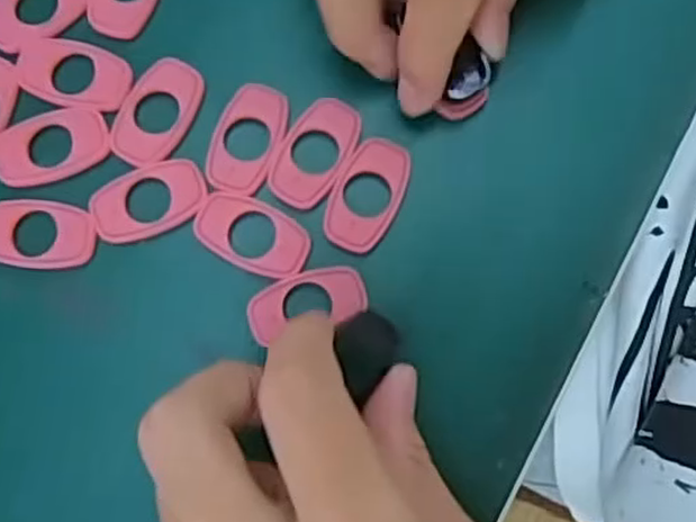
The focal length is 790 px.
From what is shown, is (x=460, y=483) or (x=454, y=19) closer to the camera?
(x=454, y=19)

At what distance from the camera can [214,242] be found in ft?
0.712

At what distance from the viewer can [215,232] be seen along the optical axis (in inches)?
8.57

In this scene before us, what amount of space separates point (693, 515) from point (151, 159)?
0.244m

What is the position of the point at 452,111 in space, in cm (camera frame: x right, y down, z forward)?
(3.0, -4.2, 22.4)

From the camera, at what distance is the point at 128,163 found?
22.1 centimetres

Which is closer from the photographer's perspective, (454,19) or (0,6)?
(454,19)

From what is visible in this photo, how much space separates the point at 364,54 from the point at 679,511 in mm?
222

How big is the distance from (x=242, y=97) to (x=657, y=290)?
0.212 m

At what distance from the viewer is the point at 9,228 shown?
8.57 inches

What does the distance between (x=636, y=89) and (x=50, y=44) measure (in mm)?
169

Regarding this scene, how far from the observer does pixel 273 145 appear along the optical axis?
0.721 ft

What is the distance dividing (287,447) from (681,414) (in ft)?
0.744

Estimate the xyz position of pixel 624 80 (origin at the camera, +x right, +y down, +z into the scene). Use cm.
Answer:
(8.0, -5.2, 22.6)

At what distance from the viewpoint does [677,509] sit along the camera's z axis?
1.021 ft

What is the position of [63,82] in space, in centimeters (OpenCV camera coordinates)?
(-8.2, -5.1, 22.6)

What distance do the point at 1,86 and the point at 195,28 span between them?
2.25 inches

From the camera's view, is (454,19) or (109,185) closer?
(454,19)

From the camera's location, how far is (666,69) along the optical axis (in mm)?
225

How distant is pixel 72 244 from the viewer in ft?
0.708

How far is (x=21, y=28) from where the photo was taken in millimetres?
226
